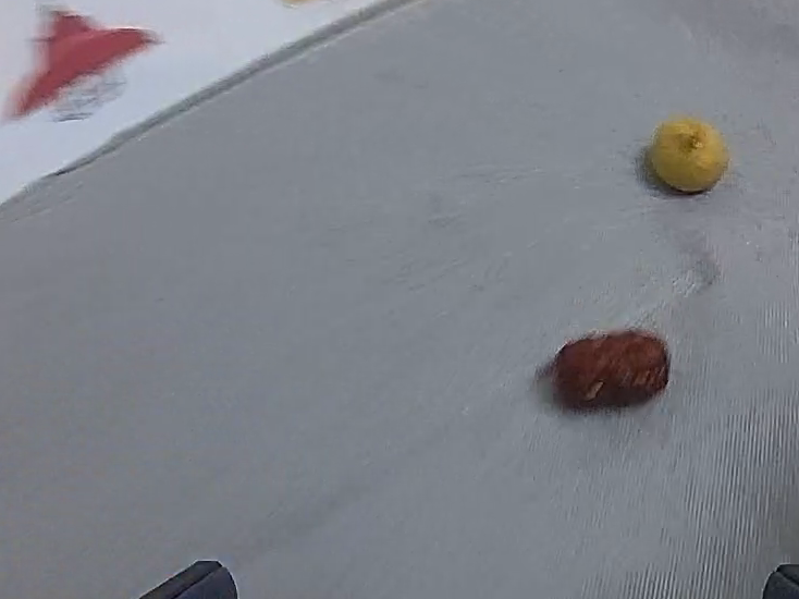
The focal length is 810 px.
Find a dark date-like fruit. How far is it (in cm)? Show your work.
Position in the image: (611, 368)
Opposite edges: (552, 375), (668, 364)
Span in pixels = √((668 - 552)² + (375 - 364)²) = 117 px
True span ≈ 3.2 cm
Depth = focal length × true span / span in pixels = 810 × 3.2 / 117 = 22.2 cm
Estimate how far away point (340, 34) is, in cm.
33.6
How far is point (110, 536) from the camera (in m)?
0.213
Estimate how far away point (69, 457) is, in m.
0.228
